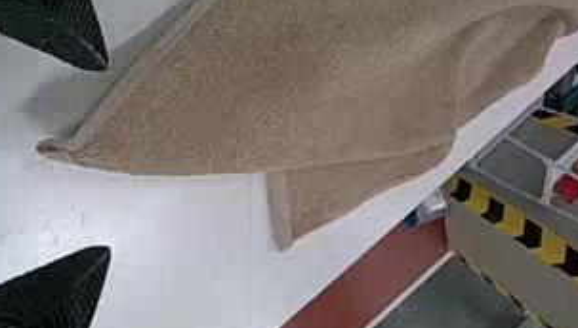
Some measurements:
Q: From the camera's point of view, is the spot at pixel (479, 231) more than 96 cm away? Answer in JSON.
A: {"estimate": true}
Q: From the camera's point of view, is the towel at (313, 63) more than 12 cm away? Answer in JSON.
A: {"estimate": true}
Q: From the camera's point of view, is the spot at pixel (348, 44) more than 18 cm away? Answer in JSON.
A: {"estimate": true}
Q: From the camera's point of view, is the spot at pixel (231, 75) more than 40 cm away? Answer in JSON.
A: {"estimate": false}
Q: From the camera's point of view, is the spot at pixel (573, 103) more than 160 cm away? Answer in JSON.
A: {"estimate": true}
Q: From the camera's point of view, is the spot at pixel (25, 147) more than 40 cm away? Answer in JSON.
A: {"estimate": false}
